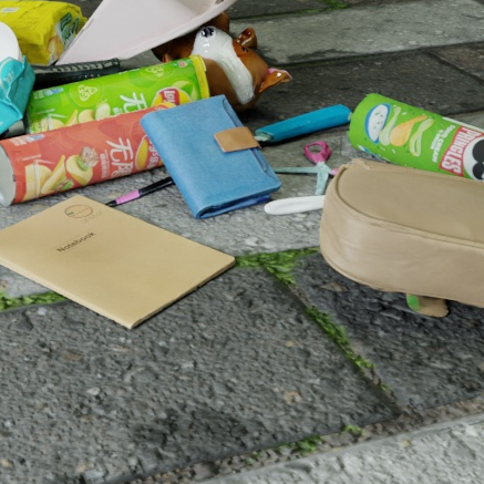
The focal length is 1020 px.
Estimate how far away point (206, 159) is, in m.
1.045
